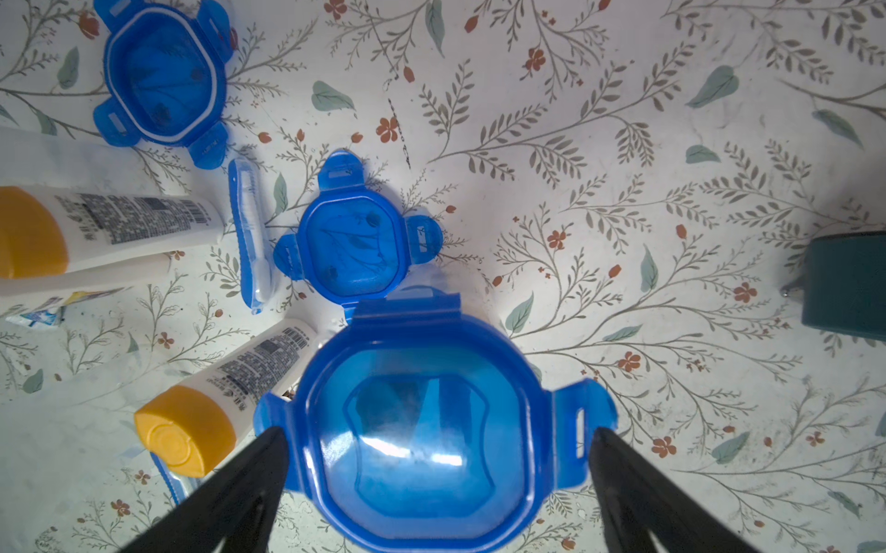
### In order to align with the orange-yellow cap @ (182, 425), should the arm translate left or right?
Left, as far as I can tell.

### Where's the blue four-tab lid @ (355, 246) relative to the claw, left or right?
That's left.

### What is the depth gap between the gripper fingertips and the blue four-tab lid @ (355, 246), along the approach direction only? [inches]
6.2 inches ahead.

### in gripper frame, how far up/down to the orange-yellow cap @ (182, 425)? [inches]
Move 1.3 inches down.

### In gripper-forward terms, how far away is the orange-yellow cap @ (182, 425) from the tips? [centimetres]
The orange-yellow cap @ (182, 425) is 3.3 centimetres ahead.

